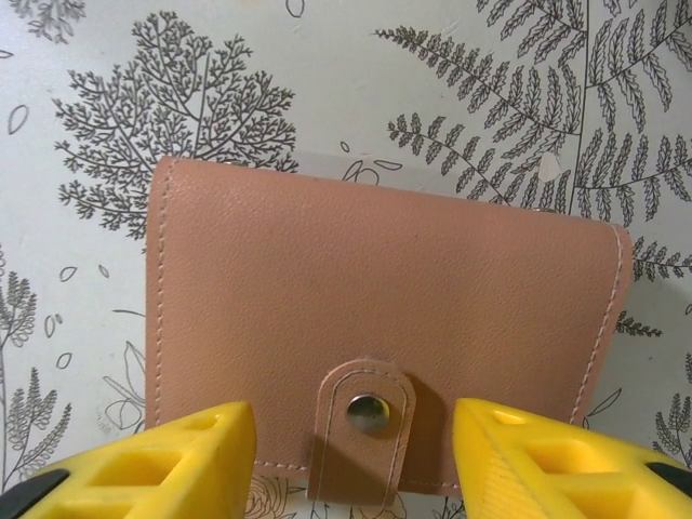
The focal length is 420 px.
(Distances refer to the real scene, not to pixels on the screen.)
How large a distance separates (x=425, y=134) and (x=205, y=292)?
0.215 ft

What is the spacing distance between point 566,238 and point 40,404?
14.5 cm

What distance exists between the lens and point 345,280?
9.1cm

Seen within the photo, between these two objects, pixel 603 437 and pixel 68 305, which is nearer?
pixel 603 437

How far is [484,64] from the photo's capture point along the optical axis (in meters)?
0.104

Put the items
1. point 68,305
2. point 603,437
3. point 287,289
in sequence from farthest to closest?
point 68,305 → point 287,289 → point 603,437

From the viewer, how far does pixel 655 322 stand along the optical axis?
0.383 feet

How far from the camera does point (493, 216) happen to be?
9.2cm

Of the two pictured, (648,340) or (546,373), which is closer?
(546,373)

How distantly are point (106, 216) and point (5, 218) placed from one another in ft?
0.086

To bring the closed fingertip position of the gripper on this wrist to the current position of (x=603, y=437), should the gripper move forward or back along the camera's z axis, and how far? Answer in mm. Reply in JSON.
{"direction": "back", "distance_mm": 22}

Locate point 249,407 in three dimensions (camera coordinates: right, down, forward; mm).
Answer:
(-21, 31, 89)

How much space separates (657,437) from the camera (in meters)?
0.123

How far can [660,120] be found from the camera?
0.351ft

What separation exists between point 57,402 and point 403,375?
0.099 m

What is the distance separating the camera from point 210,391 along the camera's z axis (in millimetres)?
98

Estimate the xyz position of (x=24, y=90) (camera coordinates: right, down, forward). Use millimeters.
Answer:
(-81, -42, 104)

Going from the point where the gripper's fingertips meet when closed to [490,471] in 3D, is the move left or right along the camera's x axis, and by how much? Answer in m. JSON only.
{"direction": "right", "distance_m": 0.023}

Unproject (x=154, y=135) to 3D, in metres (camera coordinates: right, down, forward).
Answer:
(-0.049, -0.031, 0.106)

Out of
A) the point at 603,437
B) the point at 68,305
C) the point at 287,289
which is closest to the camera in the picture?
the point at 603,437

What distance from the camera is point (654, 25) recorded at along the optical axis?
0.103 metres

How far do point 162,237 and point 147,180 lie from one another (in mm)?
26

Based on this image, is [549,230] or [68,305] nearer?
[549,230]

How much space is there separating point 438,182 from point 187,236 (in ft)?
0.205

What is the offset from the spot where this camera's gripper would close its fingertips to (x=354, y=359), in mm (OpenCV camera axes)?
(0, -13, 1)

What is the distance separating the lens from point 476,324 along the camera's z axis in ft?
0.306

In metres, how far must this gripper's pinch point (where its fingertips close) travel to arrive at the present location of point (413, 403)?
0.014
